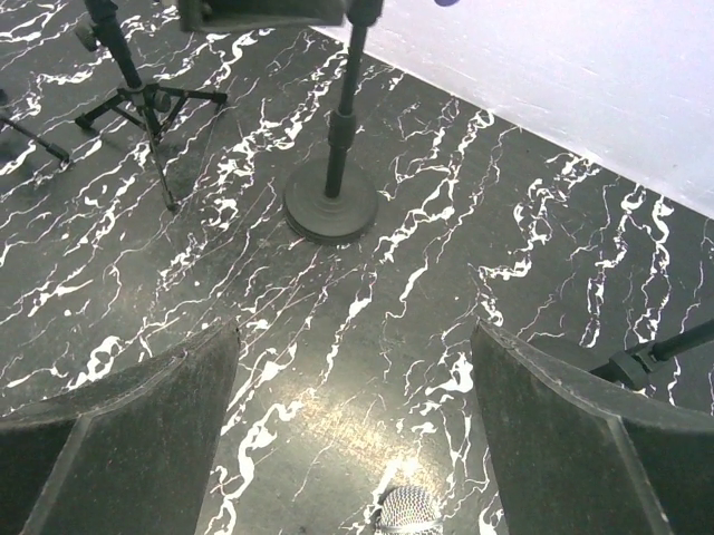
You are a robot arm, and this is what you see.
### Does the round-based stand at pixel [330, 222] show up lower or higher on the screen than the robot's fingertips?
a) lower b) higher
b

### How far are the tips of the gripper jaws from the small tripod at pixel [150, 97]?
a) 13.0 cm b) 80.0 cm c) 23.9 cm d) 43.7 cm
d

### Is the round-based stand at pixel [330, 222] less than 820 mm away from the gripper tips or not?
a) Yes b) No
a

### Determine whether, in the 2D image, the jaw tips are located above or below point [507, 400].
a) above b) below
a

